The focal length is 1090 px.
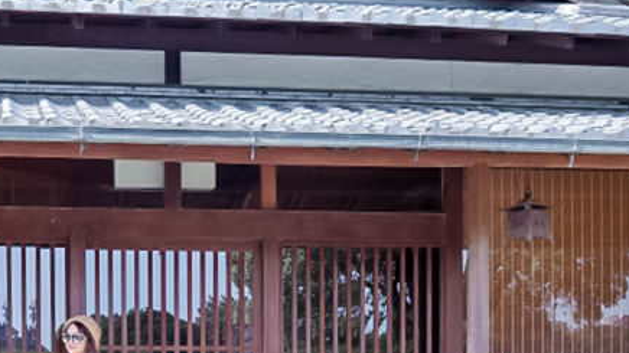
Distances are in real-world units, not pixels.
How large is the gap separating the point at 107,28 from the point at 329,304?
263 centimetres

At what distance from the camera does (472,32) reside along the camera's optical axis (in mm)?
8299

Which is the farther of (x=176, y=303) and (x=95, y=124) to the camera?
(x=176, y=303)

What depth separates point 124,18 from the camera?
7707 mm

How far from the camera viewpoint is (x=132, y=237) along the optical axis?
776cm

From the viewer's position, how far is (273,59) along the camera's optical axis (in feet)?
27.4

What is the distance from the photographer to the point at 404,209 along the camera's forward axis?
8.32 meters

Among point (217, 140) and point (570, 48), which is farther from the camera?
point (570, 48)

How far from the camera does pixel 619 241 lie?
346 inches

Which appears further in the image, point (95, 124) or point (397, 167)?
point (397, 167)

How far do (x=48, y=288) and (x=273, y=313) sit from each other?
163cm

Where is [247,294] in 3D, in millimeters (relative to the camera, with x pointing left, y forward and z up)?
(495, 7984, -867)

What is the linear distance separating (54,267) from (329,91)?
2461 mm

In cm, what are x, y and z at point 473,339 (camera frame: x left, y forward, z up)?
(-112, 785, -116)

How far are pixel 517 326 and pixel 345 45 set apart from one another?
2534 mm

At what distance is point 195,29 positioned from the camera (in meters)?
8.11

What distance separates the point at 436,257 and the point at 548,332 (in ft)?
3.59

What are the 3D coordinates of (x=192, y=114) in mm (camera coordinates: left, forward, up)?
(792, 7035, 402)

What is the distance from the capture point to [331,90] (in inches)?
331

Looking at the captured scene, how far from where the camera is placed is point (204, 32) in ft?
26.7

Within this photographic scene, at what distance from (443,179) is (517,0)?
5.86 ft
